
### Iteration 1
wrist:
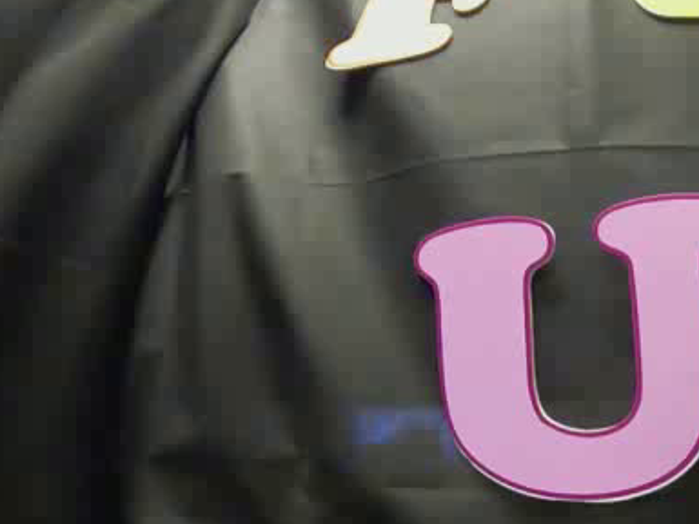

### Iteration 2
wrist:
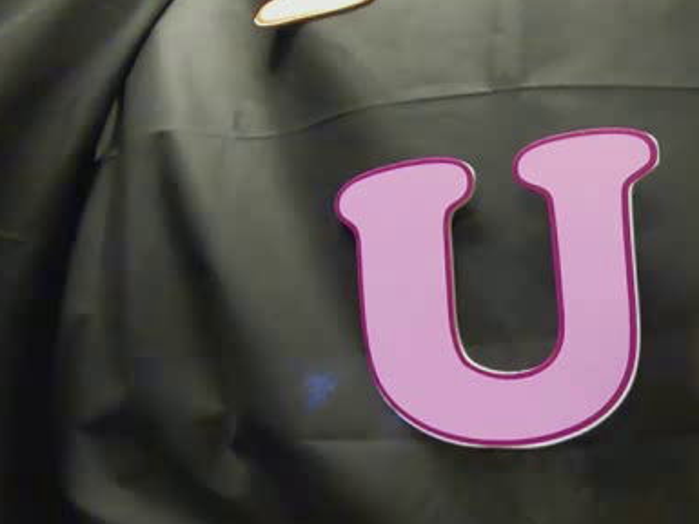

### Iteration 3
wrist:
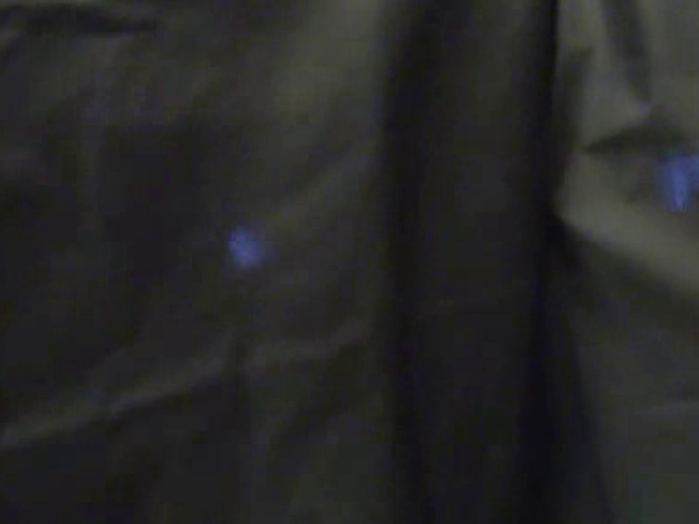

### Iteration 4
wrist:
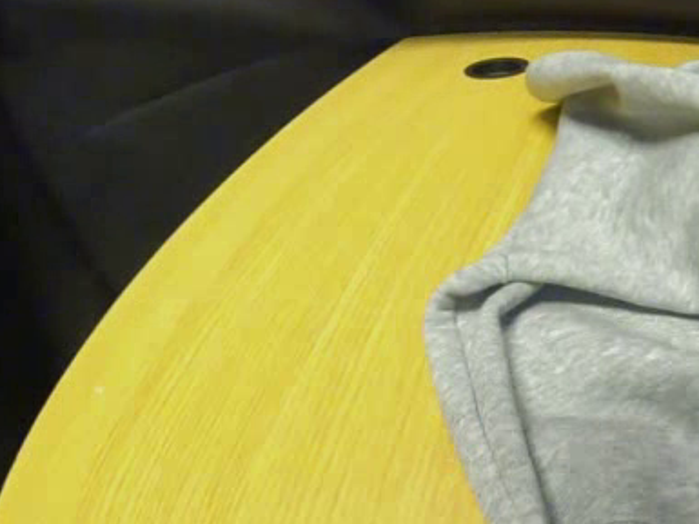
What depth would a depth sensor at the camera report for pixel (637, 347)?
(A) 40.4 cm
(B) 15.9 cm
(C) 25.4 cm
(B)
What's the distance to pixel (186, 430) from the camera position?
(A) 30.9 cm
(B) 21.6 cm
(B)
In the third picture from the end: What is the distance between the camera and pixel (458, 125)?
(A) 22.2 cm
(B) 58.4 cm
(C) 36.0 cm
(B)
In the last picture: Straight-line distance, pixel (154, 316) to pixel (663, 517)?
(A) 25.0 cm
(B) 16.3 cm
(A)
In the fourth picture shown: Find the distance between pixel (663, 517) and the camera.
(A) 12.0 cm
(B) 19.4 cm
(A)
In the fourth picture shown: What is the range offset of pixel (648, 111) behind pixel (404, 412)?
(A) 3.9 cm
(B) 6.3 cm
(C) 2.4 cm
(A)
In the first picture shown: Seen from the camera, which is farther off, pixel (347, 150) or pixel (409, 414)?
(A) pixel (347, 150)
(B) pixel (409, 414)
(A)
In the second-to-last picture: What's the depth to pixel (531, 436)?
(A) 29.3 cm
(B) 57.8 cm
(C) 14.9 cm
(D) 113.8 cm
(B)
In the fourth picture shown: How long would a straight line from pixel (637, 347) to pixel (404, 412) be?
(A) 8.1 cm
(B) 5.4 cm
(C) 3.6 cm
(A)
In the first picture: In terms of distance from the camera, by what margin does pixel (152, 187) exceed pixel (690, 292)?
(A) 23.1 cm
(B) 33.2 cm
(B)
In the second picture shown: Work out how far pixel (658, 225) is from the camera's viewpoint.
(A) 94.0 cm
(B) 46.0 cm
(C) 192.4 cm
(B)
